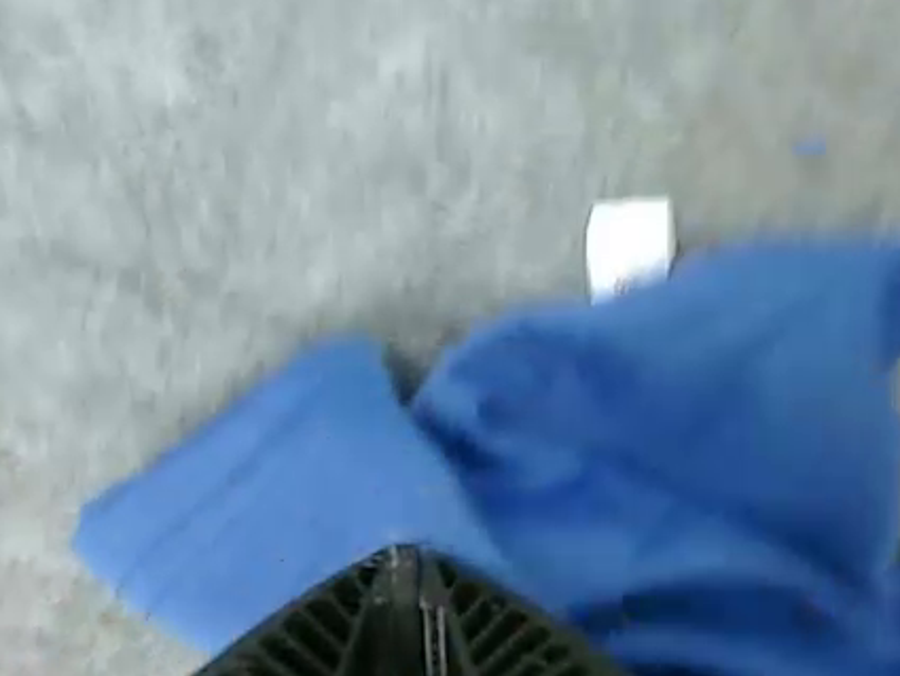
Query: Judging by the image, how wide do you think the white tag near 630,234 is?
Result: Best guess: 0.015 m.
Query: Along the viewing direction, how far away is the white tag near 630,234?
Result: About 0.162 m from the camera.
